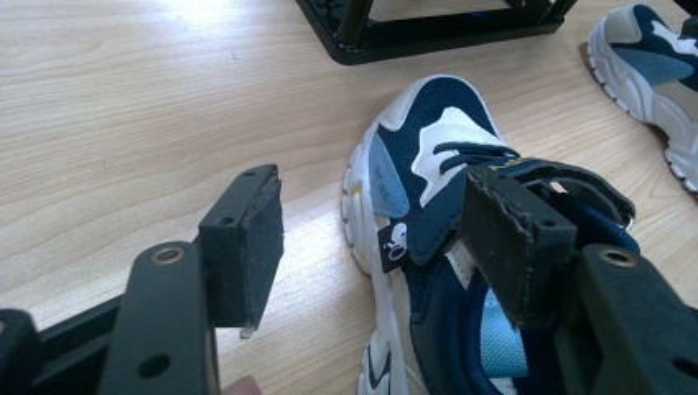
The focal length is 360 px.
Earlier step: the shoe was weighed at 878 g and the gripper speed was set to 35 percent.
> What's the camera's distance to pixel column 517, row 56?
12.9 in.
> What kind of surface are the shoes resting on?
A light wood-grain surface
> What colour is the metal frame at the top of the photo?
The metal frame is black.
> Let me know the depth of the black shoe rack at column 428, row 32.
11.3 in.
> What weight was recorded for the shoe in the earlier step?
The shoe's recorded weight was 878 g.
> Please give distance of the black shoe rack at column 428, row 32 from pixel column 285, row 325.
9.7 in.
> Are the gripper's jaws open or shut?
Open
